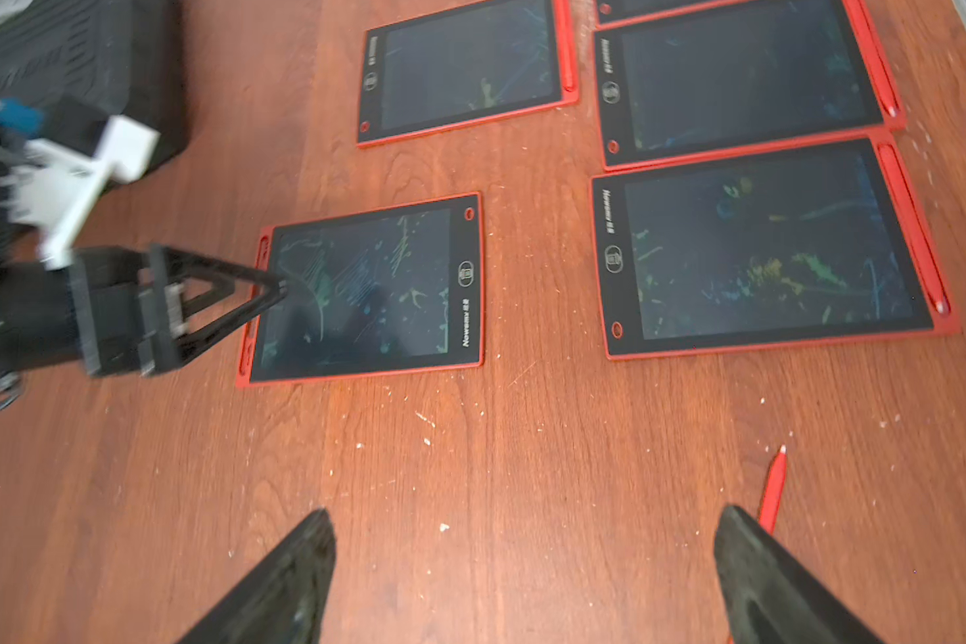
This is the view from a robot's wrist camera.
* **the stylus at (772, 490) offset from gripper (L/R) (millimetres):** right by 150
* **the stylus at (772, 490) depth (from camera) (millimetres):** 275
